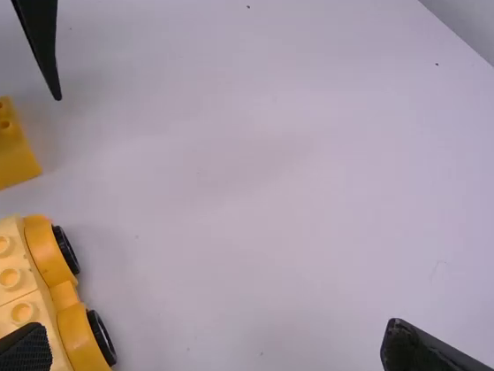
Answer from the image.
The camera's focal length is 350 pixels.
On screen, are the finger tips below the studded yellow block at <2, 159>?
yes

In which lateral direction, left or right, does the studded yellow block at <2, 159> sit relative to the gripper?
left

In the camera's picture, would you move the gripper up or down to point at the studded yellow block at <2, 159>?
up

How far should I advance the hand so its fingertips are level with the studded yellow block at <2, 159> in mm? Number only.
116

